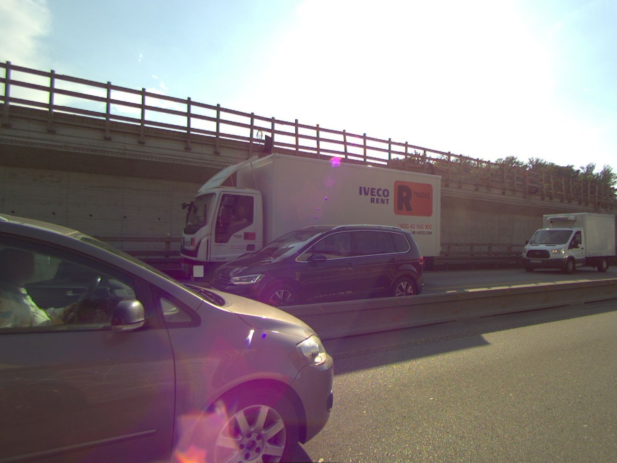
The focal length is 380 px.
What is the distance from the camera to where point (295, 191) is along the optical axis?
380 inches

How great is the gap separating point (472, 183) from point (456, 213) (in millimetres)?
2049

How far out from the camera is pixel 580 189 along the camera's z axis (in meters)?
30.2

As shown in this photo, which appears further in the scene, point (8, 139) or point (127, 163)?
point (127, 163)

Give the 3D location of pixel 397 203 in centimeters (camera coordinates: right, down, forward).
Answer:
(268, -81, 1154)

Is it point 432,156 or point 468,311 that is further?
point 432,156

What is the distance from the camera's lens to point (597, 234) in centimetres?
1952

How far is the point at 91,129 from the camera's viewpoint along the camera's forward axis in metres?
12.7

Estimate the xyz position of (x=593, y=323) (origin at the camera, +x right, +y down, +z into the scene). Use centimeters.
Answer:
(503, 157, 674)

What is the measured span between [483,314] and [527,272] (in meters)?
10.8

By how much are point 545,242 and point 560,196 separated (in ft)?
43.0

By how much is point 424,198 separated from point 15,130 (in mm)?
12870

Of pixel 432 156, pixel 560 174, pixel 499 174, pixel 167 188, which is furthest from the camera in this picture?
pixel 560 174

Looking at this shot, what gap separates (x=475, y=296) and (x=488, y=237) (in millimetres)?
20677

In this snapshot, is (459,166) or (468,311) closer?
(468,311)

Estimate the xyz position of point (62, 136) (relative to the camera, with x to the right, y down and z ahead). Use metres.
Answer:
(-7.96, -2.97, 12.24)

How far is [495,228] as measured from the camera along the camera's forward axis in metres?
26.2

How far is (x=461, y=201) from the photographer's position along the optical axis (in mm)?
23677

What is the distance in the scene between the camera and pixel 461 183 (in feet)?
74.6

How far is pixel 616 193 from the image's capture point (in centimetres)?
3380

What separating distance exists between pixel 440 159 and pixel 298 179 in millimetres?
14385

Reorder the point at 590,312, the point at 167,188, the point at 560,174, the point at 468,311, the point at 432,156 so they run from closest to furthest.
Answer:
1. the point at 468,311
2. the point at 590,312
3. the point at 167,188
4. the point at 432,156
5. the point at 560,174

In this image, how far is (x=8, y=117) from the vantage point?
1161cm
